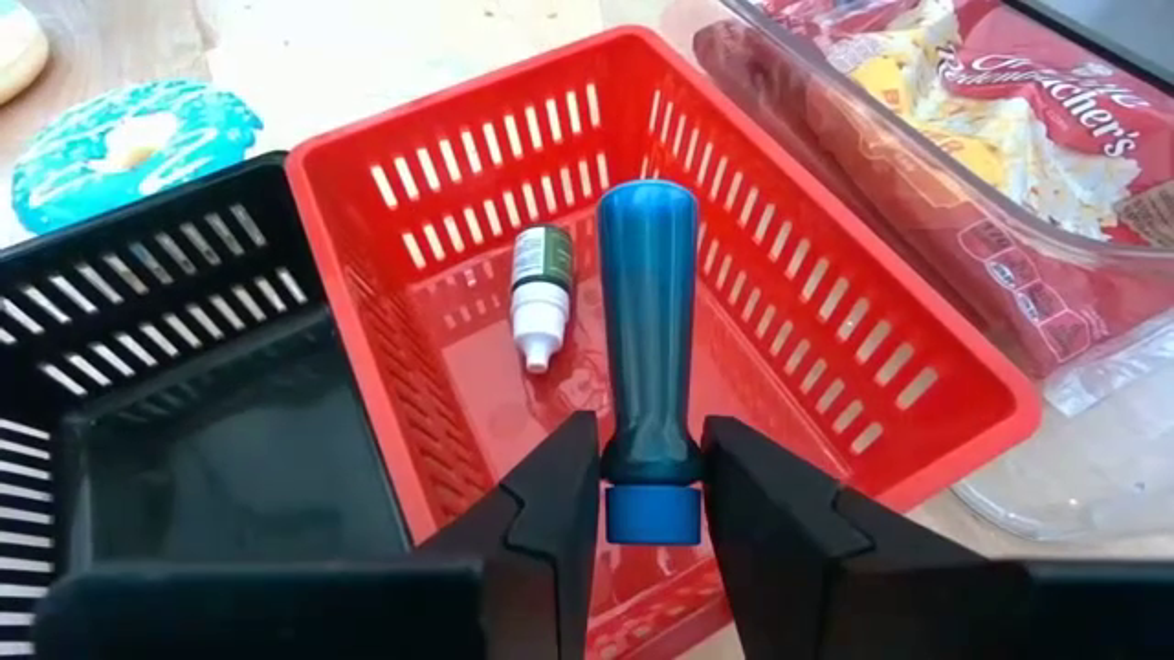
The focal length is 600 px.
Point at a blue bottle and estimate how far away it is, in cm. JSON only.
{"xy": [646, 349], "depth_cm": 9.9}
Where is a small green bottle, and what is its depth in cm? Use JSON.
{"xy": [538, 290], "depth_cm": 17.6}
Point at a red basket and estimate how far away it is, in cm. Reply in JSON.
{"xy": [863, 396], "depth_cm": 14.9}
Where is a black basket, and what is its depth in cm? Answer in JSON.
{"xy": [202, 431], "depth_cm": 17.9}
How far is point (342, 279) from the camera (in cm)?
13.5
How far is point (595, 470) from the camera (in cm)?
8.7
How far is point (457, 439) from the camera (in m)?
0.161
